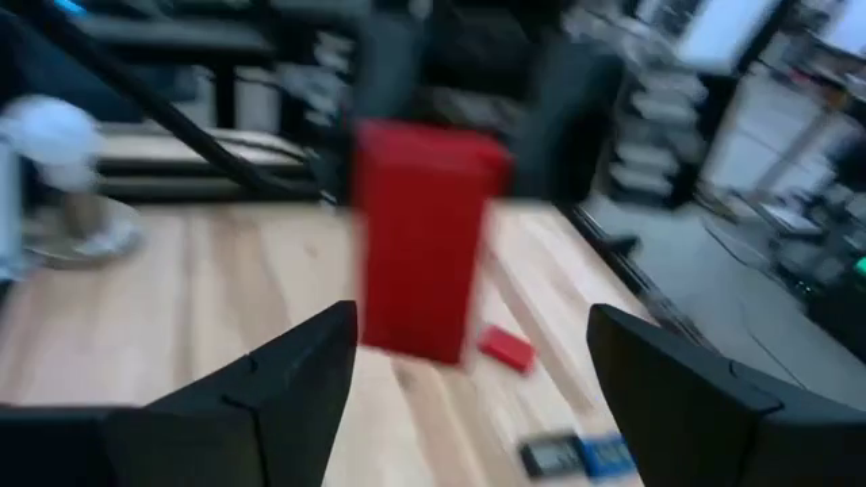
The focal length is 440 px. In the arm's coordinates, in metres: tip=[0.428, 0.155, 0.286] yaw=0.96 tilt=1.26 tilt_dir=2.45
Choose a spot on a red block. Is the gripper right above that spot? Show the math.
Red block: at (430, 169)
Where the gripper would land: (456, 363)
Error right in the image ≈ -0.018 m
Error up in the image ≈ 0.023 m
Image right, in the arm's axes = (cos(yaw), sin(yaw)) = (cos(0.96), sin(0.96)) = (0.574, 0.819)
Image up, in the arm's axes = (-sin(yaw), cos(yaw)) = (-0.819, 0.574)
Move = error right × image right + error up × image up = -0.018 × (0.574, 0.819) + 0.023 × (-0.819, 0.574) = (-0.029, -0.002) m
Goal = tip + move = (0.428, 0.155) + (-0.029, -0.002) = (0.399, 0.153) m
Length of the move = √((-0.029)² + (-0.002)²) = 0.029 m
Lined up (within 0.02 m)? 0.029 ≥ 0.02, so no
